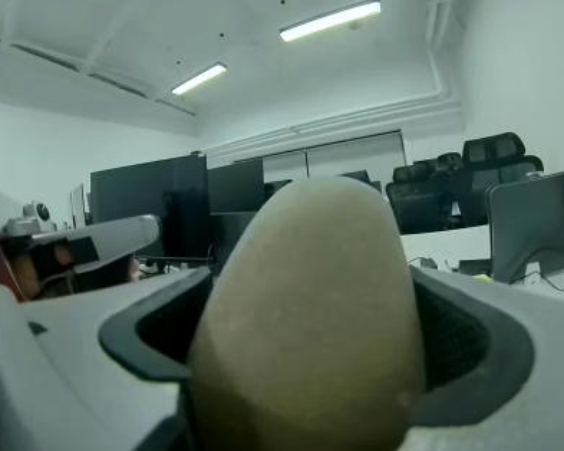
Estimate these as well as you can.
- camera-nearest of pixel [233, 118] and pixel [491, 92]: pixel [491, 92]
- camera range to pixel [436, 19]: 1.35 m
- pixel [313, 96] camera range: 3.23 m
- pixel [185, 224]-pixel [470, 111] closer to camera: pixel [185, 224]
- range to pixel [310, 91]: 3.23 m
- distance pixel [233, 118] to pixel [470, 111]: 4.30 m
- d(pixel [313, 96], pixel [310, 91]): 0.13 m
